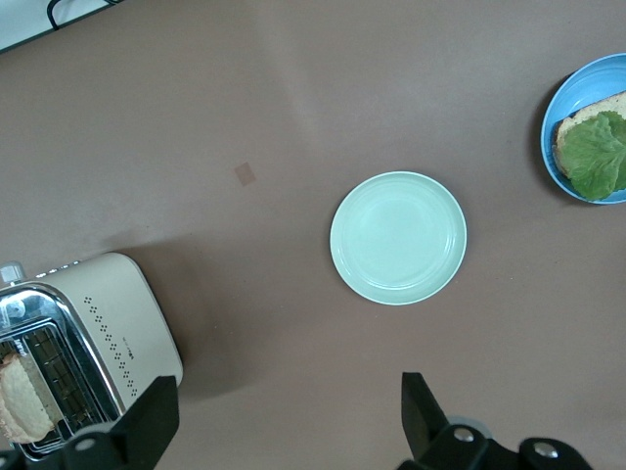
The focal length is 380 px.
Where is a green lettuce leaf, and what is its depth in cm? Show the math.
Location: (592, 159)
Endpoints: (592, 117), (592, 200)
Apparent span = 200 - 117 = 83 px
Actual span ≈ 11.1 cm
Depth = focal length * actual span / apparent span = 380 * 11.1 / 83 = 50.8 cm
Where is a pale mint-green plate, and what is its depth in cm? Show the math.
Location: (398, 230)
Endpoints: (331, 238), (466, 238)
Apparent span = 466 - 331 = 135 px
Actual span ≈ 19.8 cm
Depth = focal length * actual span / apparent span = 380 * 19.8 / 135 = 55.7 cm
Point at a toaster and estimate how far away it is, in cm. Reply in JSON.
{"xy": [88, 320], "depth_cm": 44.9}
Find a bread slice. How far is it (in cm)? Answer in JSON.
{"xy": [29, 410], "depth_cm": 42.9}
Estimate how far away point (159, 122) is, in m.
0.561
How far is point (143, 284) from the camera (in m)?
0.582
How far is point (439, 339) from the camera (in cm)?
60.5
